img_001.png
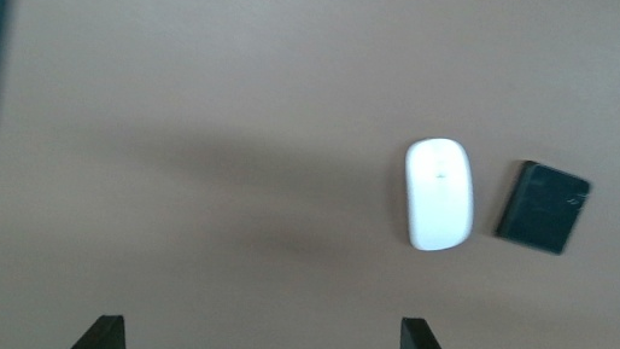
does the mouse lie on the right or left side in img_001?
right

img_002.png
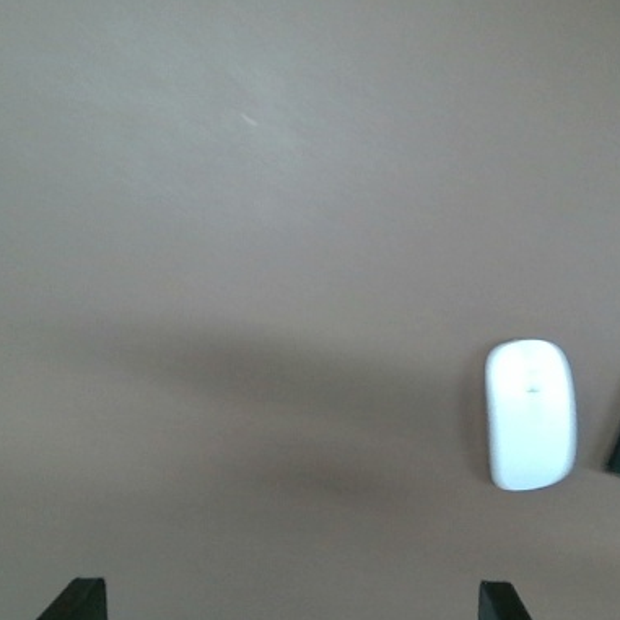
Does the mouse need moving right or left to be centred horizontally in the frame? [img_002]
left

